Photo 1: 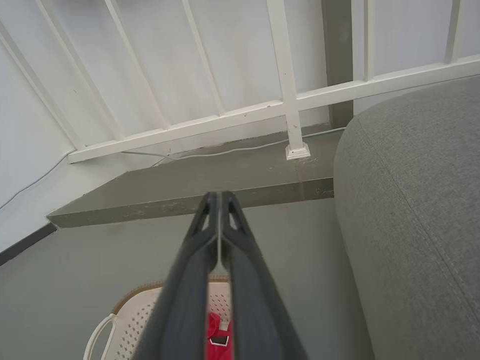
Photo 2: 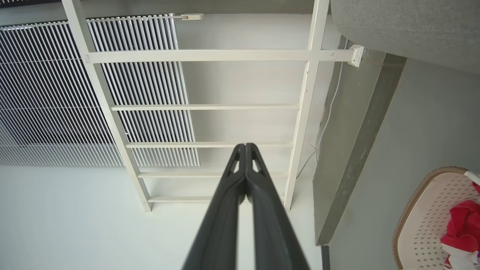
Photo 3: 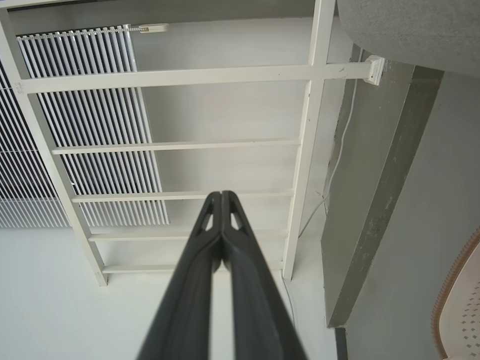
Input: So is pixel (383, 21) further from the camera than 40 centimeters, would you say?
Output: No.
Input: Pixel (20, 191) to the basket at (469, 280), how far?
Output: 147.5 centimeters.
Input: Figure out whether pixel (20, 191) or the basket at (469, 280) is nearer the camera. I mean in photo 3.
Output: The basket at (469, 280).
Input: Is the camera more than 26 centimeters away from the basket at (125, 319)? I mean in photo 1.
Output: Yes.
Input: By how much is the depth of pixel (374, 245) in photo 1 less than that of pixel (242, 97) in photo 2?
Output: 71.4 centimeters.
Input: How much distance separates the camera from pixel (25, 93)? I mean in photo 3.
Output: 64.1 centimeters.
